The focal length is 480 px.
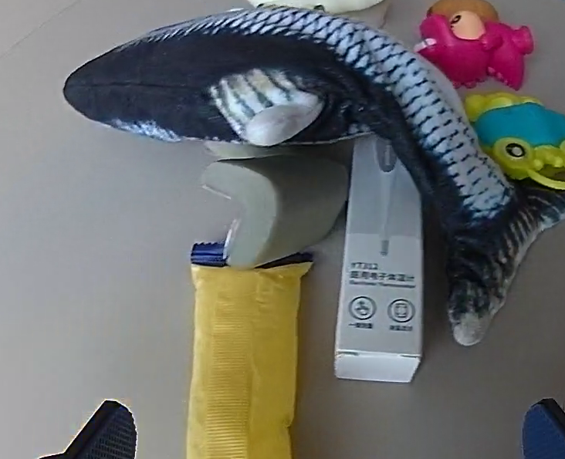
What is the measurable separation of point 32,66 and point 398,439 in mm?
353

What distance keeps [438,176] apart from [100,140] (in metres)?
0.184

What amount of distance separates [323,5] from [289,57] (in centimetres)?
13.3

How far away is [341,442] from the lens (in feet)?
0.476

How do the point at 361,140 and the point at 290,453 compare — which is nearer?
the point at 290,453

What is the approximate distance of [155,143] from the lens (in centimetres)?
24.0

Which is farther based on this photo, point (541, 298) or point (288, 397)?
point (541, 298)

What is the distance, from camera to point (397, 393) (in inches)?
6.02

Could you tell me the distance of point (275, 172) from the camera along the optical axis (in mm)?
145

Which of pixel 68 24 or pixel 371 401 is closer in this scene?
pixel 371 401

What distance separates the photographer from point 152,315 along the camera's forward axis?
18.2 cm

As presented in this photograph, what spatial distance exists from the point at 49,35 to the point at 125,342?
30.2 cm

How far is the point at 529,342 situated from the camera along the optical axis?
15.7cm

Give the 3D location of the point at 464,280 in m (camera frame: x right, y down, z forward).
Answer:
(0.062, 0.017, 0.153)

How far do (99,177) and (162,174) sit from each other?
3.7 centimetres

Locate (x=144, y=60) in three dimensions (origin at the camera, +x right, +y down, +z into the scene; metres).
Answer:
(-0.054, -0.066, 0.170)

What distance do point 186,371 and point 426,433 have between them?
88mm

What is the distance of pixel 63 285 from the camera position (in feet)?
0.641

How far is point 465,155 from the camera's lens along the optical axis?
0.505ft

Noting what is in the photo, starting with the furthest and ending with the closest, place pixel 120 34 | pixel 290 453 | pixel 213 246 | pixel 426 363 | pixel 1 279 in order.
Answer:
pixel 120 34, pixel 1 279, pixel 213 246, pixel 426 363, pixel 290 453

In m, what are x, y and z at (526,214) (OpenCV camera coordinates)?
(0.092, -0.008, 0.164)

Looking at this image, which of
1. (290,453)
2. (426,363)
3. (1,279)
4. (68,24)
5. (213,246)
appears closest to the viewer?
(290,453)

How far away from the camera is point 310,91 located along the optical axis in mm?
137
